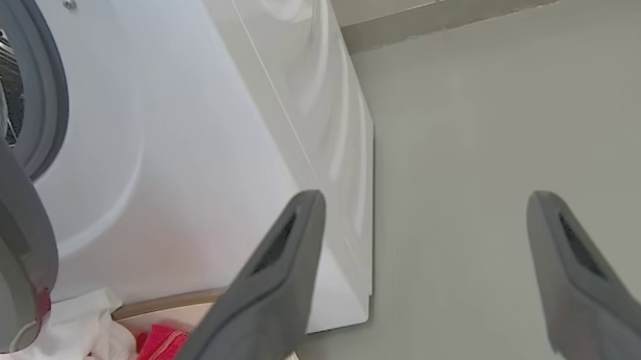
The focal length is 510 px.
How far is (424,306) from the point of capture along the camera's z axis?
2.083 ft

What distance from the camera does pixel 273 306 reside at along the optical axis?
3.33 inches

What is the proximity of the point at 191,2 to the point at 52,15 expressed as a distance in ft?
0.389

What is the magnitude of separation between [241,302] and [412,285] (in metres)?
0.610

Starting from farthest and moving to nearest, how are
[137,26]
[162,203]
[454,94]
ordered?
1. [454,94]
2. [162,203]
3. [137,26]

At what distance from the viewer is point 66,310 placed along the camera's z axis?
1.955 feet

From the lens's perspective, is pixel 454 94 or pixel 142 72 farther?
pixel 454 94

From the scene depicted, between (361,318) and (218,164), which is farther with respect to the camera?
(361,318)

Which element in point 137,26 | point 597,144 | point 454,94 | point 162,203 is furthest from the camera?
point 454,94

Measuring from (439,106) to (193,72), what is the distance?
64.2cm

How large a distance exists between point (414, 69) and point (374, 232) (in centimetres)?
49.7

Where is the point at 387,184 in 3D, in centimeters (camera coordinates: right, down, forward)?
(11.1, 0.7, 84.3)

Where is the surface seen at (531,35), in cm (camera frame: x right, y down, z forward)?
(46.1, -32.0, 105.7)

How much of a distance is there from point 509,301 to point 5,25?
0.558 metres

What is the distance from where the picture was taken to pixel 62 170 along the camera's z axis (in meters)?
0.526

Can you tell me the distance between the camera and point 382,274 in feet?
2.302

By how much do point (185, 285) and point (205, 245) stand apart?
2.80 inches

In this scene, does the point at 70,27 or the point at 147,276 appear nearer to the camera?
the point at 70,27

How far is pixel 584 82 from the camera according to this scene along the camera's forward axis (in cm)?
85.8

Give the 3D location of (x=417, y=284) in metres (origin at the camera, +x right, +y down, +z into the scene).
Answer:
(0.127, 0.137, 0.664)

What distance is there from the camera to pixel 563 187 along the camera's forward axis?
2.258 feet

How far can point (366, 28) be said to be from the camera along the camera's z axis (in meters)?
1.245

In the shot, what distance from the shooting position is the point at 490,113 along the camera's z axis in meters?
0.893
